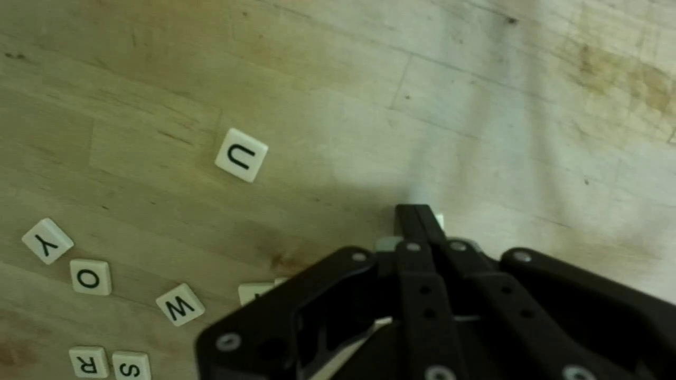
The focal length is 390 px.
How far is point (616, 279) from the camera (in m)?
0.18
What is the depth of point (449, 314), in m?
0.09
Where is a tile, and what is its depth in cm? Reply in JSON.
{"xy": [45, 239], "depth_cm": 19.2}
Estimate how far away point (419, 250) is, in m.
0.12
